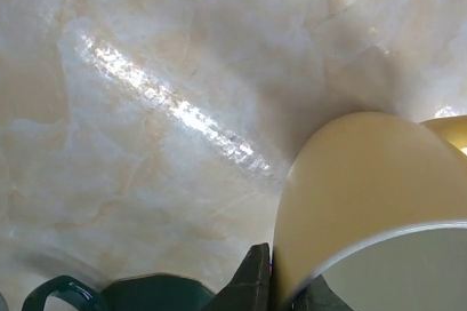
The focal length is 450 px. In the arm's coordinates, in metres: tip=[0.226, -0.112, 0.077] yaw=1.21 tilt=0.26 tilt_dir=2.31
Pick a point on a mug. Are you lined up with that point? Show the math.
Mug: pixel (448, 262)
Going straight down, the gripper lands at: (266, 160)
Gap right in the picture ≈ 0.057 m
Gap up in the picture ≈ -0.004 m
Picture right, in the arm's axes = (cos(yaw), sin(yaw)) = (cos(1.21), sin(1.21)) = (0.353, 0.936)
Picture up, in the arm's axes = (-sin(yaw), cos(yaw)) = (-0.936, 0.353)
Move = gap right · picture right + gap up · picture up = 0.057 · (0.353, 0.936) + (-0.004) · (-0.936, 0.353) = (0.024, 0.052) m
Target = tip + move = (0.226, -0.112) + (0.024, 0.052) = (0.250, -0.060) m
Length of the move = √(0.024² + 0.052²) = 0.057 m
Lined up (within 0.02 m)? 0.057 ≥ 0.02, so no
